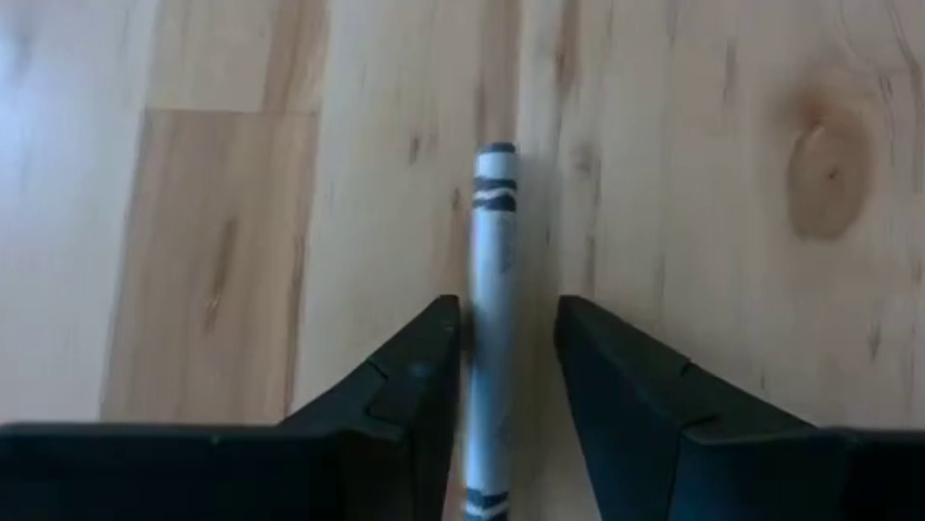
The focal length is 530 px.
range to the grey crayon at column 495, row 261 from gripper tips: 14 millimetres
